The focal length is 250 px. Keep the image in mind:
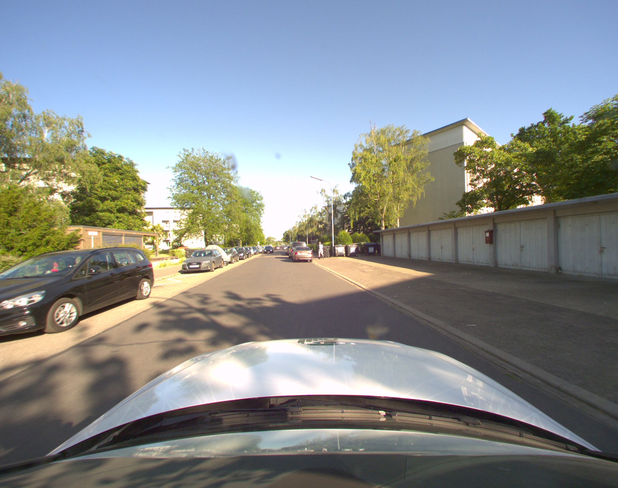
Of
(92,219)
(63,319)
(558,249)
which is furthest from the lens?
(92,219)

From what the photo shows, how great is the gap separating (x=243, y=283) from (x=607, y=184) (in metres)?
21.3

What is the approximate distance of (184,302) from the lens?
7.02 meters

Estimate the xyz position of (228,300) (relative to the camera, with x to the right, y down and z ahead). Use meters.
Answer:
(-2.30, 1.59, 7.10)

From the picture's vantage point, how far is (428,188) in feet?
112

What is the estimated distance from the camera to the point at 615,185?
15493mm

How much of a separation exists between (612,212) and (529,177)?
1082 centimetres

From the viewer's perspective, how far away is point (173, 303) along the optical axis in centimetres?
709

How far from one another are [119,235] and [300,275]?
62.5 feet

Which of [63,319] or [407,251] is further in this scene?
[407,251]

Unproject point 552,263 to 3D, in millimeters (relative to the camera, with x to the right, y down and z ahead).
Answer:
(9878, 763, 9738)

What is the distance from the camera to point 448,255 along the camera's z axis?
53.2ft

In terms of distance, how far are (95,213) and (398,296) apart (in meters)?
34.7

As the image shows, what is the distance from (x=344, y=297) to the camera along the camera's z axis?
7.30 meters

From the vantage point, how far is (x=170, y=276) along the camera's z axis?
1393 centimetres

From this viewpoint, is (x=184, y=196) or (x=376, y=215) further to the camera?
(x=184, y=196)

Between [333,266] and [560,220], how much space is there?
11788 mm

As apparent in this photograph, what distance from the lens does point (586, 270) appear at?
8.76 meters

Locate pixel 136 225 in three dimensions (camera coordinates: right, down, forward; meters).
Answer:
(-22.08, -2.29, 32.13)

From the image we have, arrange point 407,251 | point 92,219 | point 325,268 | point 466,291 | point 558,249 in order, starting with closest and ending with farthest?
point 466,291 < point 558,249 < point 325,268 < point 407,251 < point 92,219

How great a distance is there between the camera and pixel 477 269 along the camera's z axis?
12112mm

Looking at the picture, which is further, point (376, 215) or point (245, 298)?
point (376, 215)

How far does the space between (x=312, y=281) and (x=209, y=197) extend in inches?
1510
